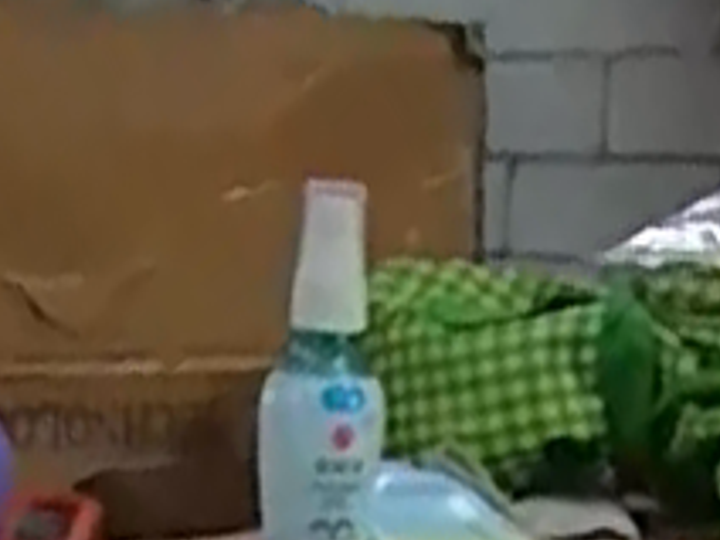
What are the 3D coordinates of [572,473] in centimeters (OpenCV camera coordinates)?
(7.9, 7.6, 78.5)

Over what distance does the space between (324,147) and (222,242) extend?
0.06 m

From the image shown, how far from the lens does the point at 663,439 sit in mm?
783

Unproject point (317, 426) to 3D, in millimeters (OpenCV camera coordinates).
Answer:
(-13, 49, 664)

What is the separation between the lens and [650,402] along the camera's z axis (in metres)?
0.77

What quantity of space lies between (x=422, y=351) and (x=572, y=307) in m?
0.06

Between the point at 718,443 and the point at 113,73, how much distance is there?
0.30 meters

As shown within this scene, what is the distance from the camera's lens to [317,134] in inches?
35.72

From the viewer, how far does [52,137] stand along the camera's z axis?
86.6 cm

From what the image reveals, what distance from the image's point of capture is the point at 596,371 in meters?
0.77

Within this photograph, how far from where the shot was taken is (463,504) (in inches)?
28.20

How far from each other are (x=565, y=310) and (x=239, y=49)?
0.19 metres

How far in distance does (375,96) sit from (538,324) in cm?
17.8

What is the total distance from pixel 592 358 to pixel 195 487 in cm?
23.5

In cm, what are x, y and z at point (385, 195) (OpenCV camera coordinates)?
(1.1, -3.3, 94.4)

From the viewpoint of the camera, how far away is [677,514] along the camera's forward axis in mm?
811

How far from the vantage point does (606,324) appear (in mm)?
778

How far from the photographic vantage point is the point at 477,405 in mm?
782
